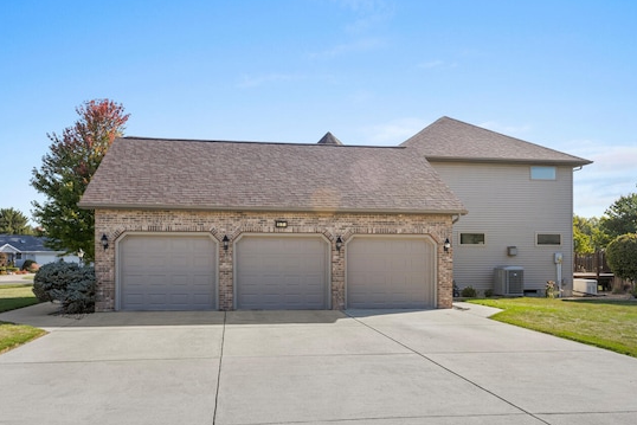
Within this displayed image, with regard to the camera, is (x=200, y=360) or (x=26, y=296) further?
(x=26, y=296)

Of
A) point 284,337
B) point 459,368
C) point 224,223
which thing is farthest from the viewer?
point 224,223

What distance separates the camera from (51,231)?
68.6 ft

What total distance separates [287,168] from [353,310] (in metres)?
5.03

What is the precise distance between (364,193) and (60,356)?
31.6 feet

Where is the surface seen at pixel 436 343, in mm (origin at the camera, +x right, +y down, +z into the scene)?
(2173, 2429, 9699)

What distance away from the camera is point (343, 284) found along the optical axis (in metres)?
14.9

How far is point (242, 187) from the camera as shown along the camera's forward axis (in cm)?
1509

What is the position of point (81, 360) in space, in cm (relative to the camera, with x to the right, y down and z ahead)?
(-369, 230, 795)

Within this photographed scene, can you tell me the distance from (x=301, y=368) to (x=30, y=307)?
463 inches

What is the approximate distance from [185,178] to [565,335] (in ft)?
34.9

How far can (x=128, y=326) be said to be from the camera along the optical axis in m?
11.4

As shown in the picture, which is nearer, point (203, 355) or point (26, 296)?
point (203, 355)

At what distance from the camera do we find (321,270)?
14925 mm

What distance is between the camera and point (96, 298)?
540 inches

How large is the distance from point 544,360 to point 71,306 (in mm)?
11218

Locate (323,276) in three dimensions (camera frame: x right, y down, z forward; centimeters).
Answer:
(15, 184, 1493)

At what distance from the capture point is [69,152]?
23.0 m

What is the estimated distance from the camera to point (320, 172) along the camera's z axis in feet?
54.8

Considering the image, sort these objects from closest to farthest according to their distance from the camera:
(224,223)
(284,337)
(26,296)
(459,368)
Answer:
(459,368)
(284,337)
(224,223)
(26,296)

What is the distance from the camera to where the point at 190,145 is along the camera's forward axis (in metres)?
17.7

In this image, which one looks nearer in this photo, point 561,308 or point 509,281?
point 561,308

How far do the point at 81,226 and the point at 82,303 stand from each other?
8.55 meters
